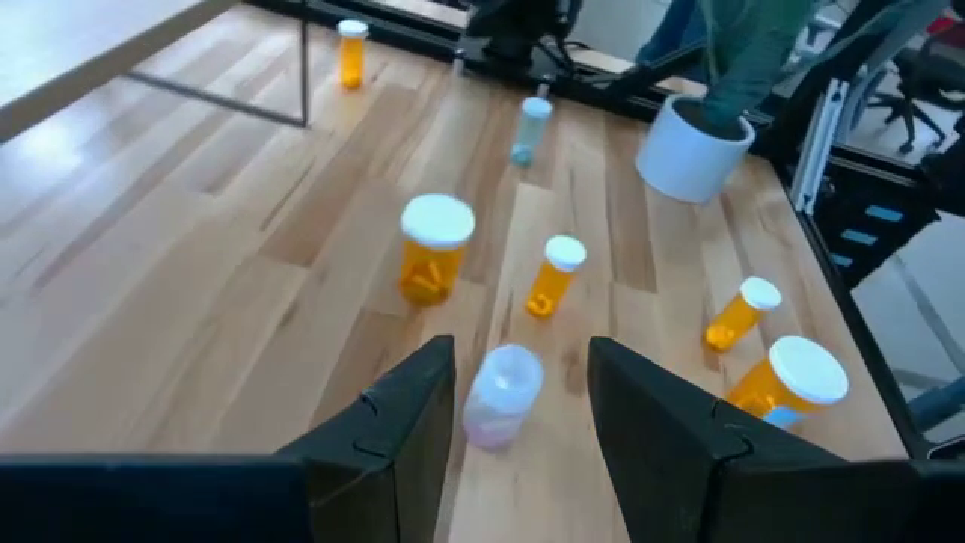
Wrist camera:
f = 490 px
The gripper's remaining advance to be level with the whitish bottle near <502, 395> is 11.6 cm.
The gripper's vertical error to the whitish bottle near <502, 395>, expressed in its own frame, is 8.6 cm down.
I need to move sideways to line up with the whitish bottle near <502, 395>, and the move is 0.2 cm left.
